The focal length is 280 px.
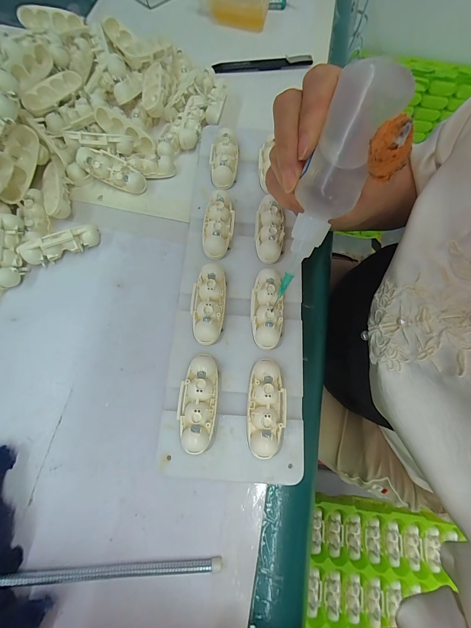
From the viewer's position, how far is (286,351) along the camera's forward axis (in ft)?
0.690

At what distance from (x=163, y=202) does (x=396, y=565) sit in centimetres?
60.8

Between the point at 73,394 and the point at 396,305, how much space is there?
0.273 metres

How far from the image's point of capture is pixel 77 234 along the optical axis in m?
0.234

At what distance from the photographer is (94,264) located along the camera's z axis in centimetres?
24.3

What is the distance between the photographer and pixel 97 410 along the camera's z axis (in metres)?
0.207

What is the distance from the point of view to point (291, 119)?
0.508 feet

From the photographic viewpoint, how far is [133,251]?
254mm

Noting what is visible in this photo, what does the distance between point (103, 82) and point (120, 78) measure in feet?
0.057

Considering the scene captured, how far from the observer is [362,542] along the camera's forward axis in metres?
0.436

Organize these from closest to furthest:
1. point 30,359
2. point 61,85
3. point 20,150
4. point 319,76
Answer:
point 319,76 → point 30,359 → point 20,150 → point 61,85

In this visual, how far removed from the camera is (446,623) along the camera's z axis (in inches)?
6.99

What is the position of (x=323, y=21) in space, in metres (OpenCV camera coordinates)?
(0.140, -0.464, 0.436)

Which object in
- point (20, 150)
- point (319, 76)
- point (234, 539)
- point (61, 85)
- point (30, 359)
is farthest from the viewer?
point (61, 85)

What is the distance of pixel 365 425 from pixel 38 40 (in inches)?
21.25

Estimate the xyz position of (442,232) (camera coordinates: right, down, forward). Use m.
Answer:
(0.175, -0.069, 0.232)

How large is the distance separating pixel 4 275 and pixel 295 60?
404mm

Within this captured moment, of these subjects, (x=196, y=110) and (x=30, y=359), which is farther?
(x=196, y=110)

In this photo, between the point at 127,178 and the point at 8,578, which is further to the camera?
the point at 127,178

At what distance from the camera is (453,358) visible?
0.665 feet

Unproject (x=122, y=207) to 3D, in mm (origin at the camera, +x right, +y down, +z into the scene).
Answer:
(-110, -104, 268)

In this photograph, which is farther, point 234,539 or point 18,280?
point 18,280

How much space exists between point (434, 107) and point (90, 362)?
1097 millimetres
